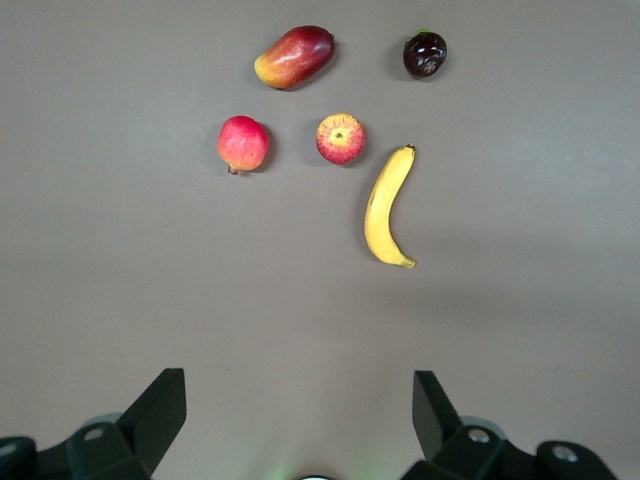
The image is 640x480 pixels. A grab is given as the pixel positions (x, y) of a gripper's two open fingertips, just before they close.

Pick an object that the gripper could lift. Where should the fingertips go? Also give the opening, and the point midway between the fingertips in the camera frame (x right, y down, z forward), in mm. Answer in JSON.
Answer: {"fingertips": [[241, 114], [245, 174]], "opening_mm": 90, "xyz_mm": [-122, -152, 590]}

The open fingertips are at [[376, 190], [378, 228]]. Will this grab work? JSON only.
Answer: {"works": false, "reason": "too_narrow"}

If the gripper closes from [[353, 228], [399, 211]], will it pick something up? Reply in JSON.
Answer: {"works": true}

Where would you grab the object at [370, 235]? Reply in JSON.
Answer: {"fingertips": [[358, 210], [397, 208]]}

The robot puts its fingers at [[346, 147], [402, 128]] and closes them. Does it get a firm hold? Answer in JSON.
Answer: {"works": false, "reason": "finger_hits_object"}

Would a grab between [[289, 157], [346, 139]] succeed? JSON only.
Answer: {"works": false, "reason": "finger_hits_object"}

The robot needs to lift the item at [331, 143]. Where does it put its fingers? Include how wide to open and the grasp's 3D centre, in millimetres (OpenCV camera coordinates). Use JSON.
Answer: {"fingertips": [[311, 148], [369, 131]], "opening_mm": 90, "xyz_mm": [26, -156, 583]}

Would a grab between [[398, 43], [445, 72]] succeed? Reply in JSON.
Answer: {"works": true}

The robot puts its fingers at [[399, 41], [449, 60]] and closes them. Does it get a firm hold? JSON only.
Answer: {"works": true}

